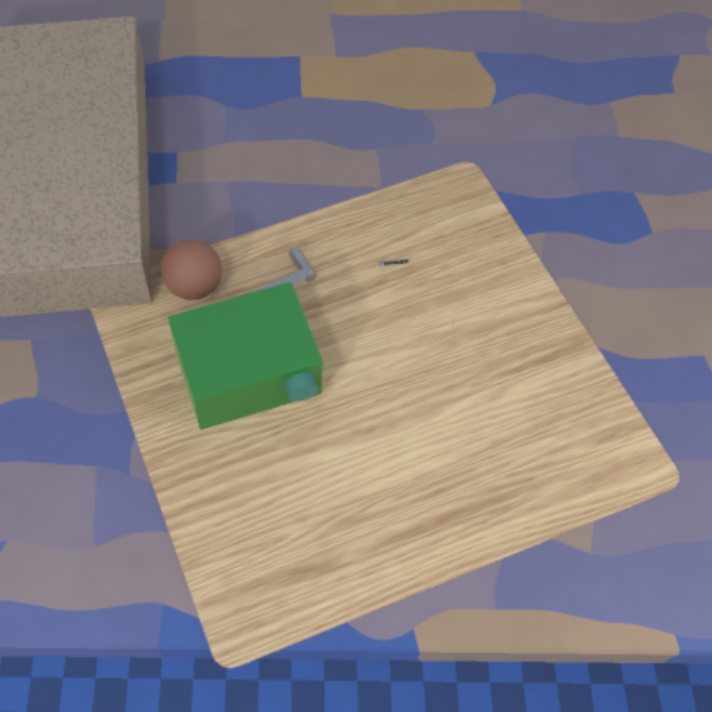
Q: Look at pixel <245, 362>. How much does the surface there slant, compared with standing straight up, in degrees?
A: Approx. 90°
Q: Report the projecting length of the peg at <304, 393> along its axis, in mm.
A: Approx. 10 millimetres
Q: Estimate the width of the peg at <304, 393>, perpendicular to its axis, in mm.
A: Approx. 19 millimetres
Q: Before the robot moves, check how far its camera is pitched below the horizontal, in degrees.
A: Approx. 61°
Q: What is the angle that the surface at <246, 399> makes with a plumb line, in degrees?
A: Approx. 0°
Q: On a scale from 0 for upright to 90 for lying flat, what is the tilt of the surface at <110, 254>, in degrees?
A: Approx. 90°
